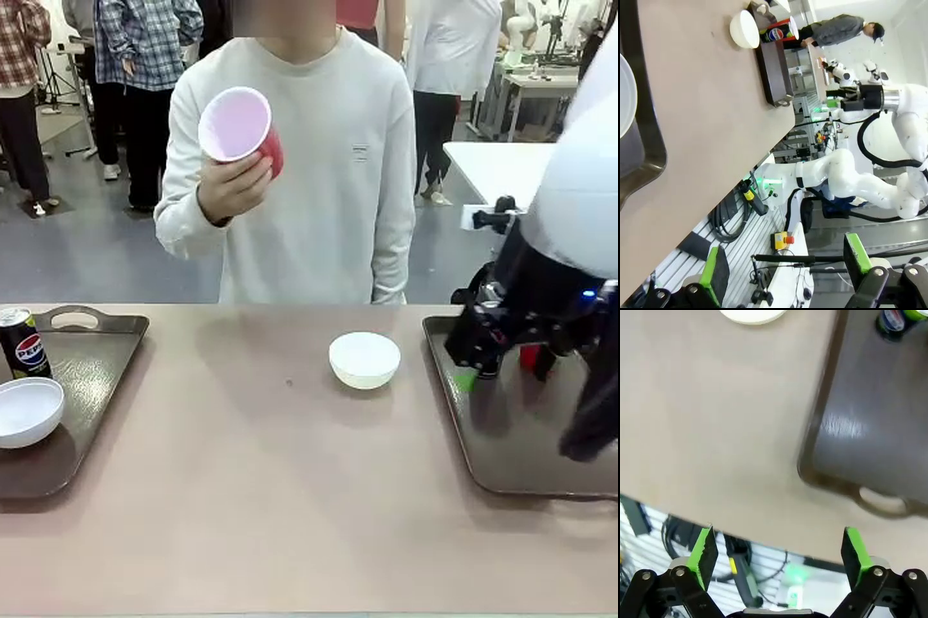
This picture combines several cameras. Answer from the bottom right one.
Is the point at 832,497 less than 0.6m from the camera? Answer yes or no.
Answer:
Yes
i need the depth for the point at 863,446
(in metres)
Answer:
0.322m
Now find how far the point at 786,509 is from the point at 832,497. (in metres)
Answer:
0.072m
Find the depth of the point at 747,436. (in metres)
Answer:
0.341m
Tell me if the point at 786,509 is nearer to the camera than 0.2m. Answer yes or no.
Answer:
No
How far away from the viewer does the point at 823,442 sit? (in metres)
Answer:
0.327m
